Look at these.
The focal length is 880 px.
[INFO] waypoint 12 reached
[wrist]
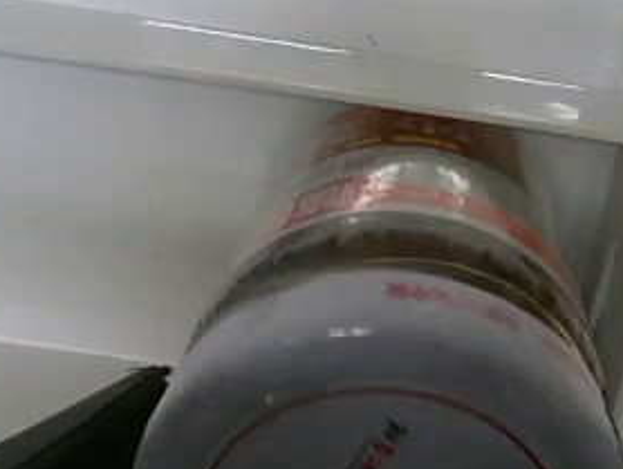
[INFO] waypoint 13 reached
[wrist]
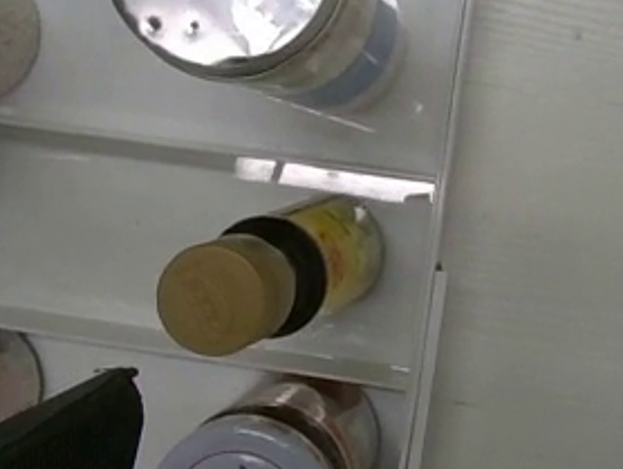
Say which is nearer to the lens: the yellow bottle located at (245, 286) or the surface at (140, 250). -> The yellow bottle located at (245, 286).
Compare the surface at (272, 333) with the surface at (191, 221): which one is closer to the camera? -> The surface at (272, 333).
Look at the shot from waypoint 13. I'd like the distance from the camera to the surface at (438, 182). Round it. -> About 13 in.
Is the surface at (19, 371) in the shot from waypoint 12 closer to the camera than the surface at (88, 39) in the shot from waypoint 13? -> Yes.
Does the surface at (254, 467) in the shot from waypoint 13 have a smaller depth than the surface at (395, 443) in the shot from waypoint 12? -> No.
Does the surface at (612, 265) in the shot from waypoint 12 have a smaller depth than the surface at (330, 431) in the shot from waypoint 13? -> Yes.
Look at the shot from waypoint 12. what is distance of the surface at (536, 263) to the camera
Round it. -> About 5 in.
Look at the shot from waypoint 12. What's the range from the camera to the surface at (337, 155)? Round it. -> About 6 in.
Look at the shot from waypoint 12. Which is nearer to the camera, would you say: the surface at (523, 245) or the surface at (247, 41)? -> The surface at (523, 245).
